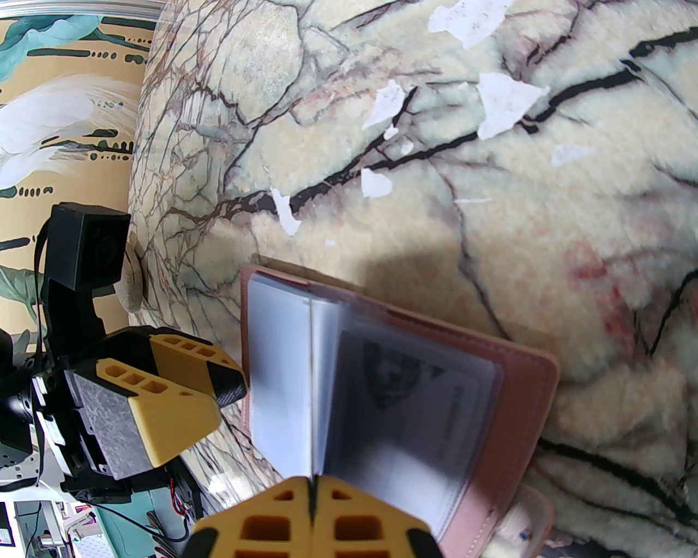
Of point <334, 499> and point <354, 212>, which sits deeper in the scene?
A) point <354, 212>
B) point <334, 499>
A) point <354, 212>
Give me the range from the camera to point <289, 410>.
A) 0.32 m
B) 0.16 m
C) 0.08 m
B) 0.16 m
Give me the depth of point <241, 35>.
A) 0.05 m
B) 0.10 m
C) 0.44 m
D) 0.21 m
D) 0.21 m
Depth of point <182, 292> minus depth of point <530, 205>?
A) 0.14 m
B) 0.22 m
C) 0.34 m
B) 0.22 m
Where along the depth axis is point <402, 34>, counting from the camera?
A) 0.19 m
B) 0.11 m
B) 0.11 m
Judging from the image, how far is point <354, 212> from point <334, 499>?
A) 0.17 m
B) 0.10 m
C) 0.06 m
D) 0.28 m
B) 0.10 m
